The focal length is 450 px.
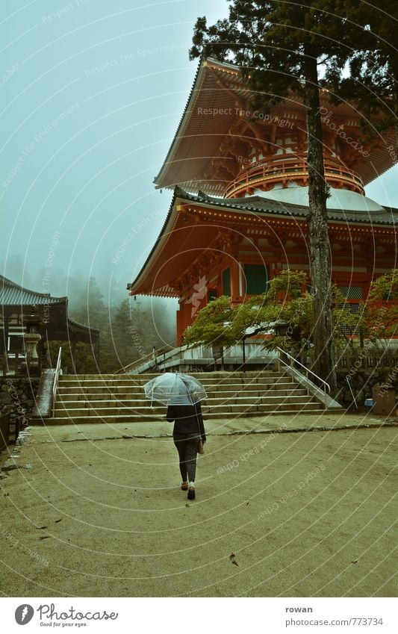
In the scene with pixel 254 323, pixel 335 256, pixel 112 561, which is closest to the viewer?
pixel 112 561

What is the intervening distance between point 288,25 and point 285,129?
10293 mm

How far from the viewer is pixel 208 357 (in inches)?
627

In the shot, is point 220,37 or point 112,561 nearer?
point 112,561

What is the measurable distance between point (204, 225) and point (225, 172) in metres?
8.17

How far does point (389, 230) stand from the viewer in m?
17.2

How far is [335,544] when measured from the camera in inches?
128

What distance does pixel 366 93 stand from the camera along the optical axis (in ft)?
37.5

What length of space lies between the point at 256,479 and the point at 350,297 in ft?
50.1

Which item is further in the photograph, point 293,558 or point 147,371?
point 147,371

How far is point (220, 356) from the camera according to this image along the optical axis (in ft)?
50.6

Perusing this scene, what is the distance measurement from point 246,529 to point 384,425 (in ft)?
21.7

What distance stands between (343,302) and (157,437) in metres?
10.3

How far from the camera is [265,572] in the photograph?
110 inches

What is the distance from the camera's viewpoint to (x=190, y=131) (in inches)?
853

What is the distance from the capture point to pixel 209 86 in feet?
60.3

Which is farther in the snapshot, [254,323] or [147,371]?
[147,371]

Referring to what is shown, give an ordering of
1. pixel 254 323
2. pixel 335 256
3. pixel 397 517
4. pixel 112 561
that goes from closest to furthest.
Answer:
pixel 112 561
pixel 397 517
pixel 254 323
pixel 335 256

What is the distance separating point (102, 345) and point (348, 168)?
40946mm

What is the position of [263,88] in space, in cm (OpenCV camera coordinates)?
(176, -620, 1221)

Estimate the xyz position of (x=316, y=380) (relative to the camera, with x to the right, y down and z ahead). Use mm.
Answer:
(3239, 1742, 12352)

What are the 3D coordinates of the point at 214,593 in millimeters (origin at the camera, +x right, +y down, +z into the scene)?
(89, 1570, 2557)

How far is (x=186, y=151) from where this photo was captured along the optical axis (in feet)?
76.4
